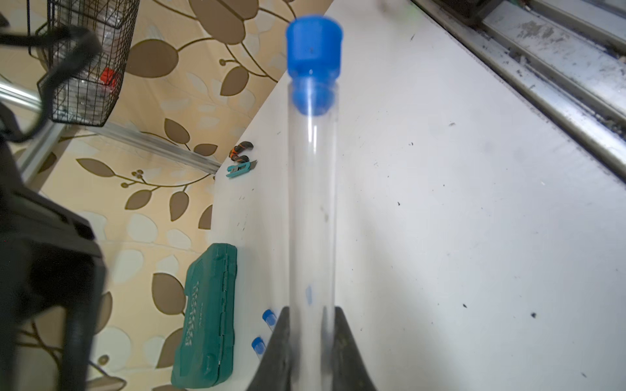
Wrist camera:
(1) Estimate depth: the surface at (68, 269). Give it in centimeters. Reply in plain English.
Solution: The camera is separated from the surface at (68, 269) by 11.5 cm.
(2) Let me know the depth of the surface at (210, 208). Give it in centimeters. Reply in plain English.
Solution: Seen from the camera, the surface at (210, 208) lies at a depth of 77.1 cm.
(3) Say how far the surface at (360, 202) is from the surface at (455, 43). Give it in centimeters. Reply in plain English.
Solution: The direct distance between the surface at (360, 202) and the surface at (455, 43) works out to 19.5 cm.
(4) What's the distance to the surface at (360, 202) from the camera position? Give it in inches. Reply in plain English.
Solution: The distance between the lens and the surface at (360, 202) is 11.0 in.
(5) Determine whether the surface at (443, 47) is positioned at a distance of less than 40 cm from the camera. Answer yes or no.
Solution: yes
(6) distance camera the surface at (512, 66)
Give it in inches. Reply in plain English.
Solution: Measured from the camera, the surface at (512, 66) is 7.6 in away.
